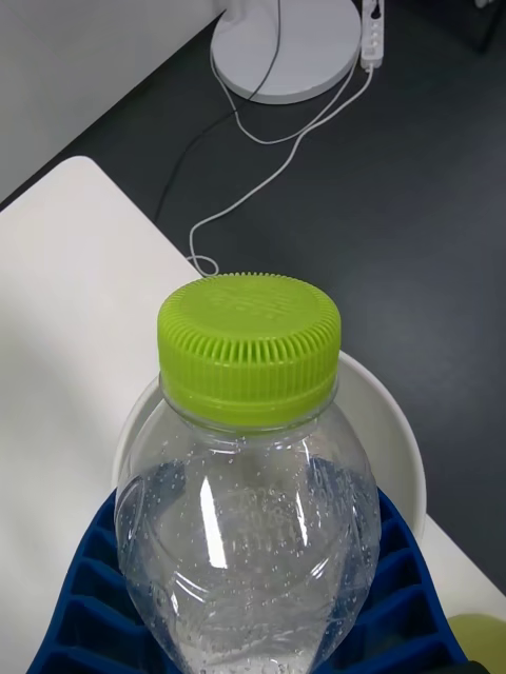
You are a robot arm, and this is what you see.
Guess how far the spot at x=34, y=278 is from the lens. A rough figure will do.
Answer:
0.6 m.
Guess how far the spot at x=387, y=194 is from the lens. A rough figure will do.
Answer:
1.4 m.
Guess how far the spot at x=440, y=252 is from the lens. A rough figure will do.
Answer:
1.3 m.
